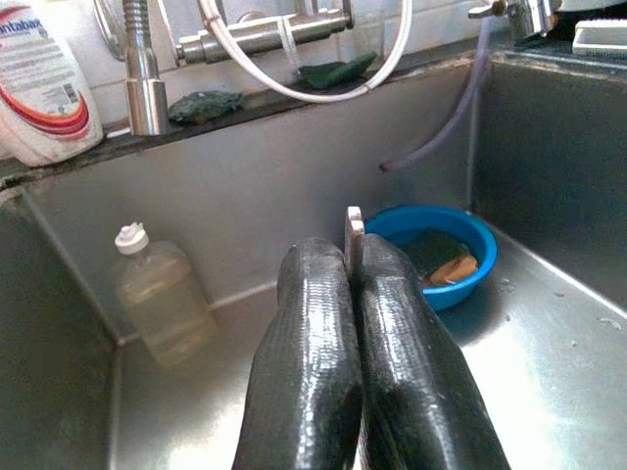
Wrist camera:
Q1. How far does the camera sit from point <274, 89> (mm)? No need to be exact.
A1. I'd say 385 mm.

Q2. How far does the camera sit from point <4, 241> (mm)? No need to be exact.
A2. I'd say 313 mm.

Q3. How far does the camera sit from point <254, 155> (mm)? No need to be exact.
A3. I'd say 420 mm.

Q4. How far does the camera sit from point <22, 108> (mm)? No need to be exact.
A4. I'd say 336 mm.

Q5. How far does the camera sit from point <275, 204> (mm)? No need to be exact.
A5. I'd say 455 mm.

